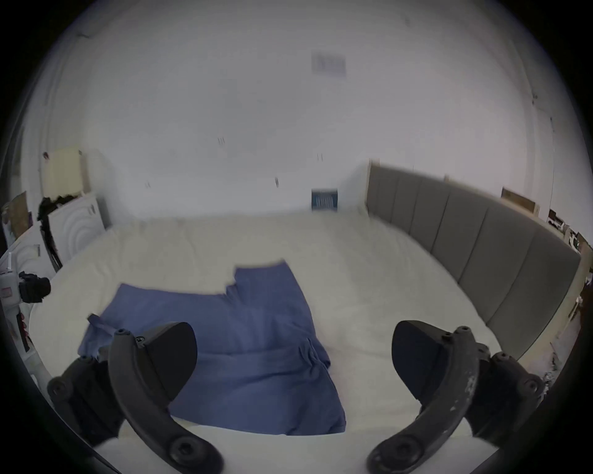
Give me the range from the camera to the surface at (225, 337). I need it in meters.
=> 0.321m
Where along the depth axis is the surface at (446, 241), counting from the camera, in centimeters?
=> 43.1cm
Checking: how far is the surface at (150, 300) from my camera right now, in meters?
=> 0.374m
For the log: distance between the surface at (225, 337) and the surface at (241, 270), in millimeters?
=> 235mm
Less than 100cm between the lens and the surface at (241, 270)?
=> yes
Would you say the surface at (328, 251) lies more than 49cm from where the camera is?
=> yes
